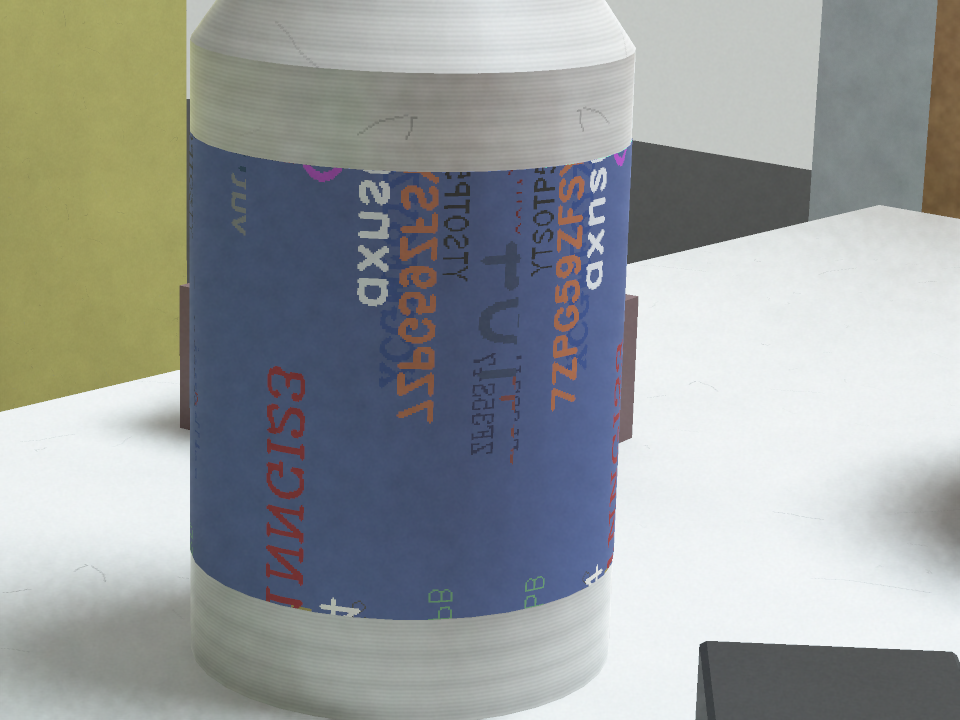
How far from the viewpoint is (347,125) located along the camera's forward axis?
0.311 meters

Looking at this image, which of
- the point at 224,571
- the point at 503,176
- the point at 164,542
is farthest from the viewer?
the point at 164,542

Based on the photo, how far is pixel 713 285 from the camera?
1.945 ft

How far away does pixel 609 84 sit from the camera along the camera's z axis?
1.062ft

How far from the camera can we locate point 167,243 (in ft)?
2.982

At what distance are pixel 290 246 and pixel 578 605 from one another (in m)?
0.066

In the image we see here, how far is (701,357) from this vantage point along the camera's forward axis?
526mm

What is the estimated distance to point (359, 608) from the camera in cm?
32.7

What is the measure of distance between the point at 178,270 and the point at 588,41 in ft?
1.994

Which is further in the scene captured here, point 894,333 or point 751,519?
point 894,333

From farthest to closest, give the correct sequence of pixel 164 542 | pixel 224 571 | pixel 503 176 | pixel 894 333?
pixel 894 333 → pixel 164 542 → pixel 224 571 → pixel 503 176

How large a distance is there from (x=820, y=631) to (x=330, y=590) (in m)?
0.083

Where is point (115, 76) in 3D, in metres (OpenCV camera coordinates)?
(-0.130, -0.101, 0.875)

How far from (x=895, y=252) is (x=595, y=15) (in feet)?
1.063

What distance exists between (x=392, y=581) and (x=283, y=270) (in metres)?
0.044

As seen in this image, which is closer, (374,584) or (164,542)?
(374,584)

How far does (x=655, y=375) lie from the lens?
0.510 metres

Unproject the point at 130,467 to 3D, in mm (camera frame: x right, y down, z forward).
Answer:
(-62, 19, 438)

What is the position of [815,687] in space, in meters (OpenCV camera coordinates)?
(0.039, 0.038, 0.288)

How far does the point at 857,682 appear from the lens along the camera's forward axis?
0.950 ft

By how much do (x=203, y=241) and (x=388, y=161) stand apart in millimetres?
34

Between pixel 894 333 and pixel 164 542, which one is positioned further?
pixel 894 333

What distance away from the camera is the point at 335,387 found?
32.0 cm
